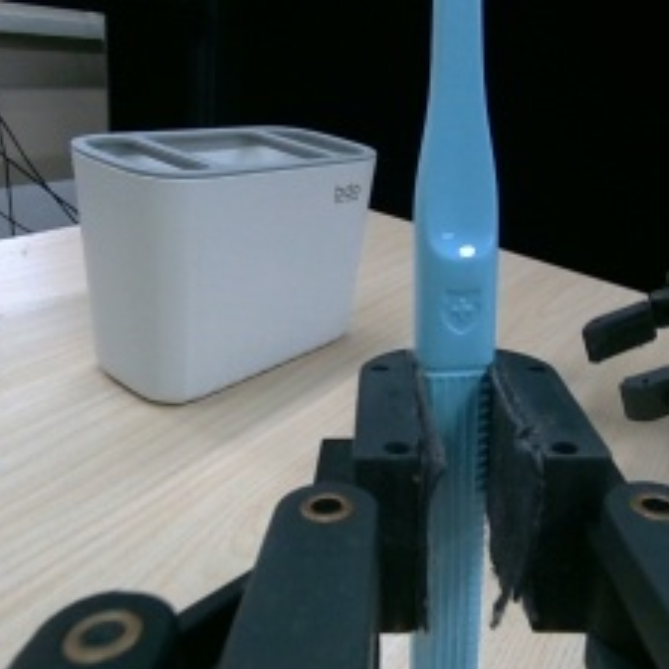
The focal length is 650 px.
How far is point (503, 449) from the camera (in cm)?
8.4
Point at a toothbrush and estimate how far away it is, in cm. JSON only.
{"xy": [455, 195], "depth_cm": 8.2}
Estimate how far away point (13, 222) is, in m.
1.97
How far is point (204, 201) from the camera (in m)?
0.27
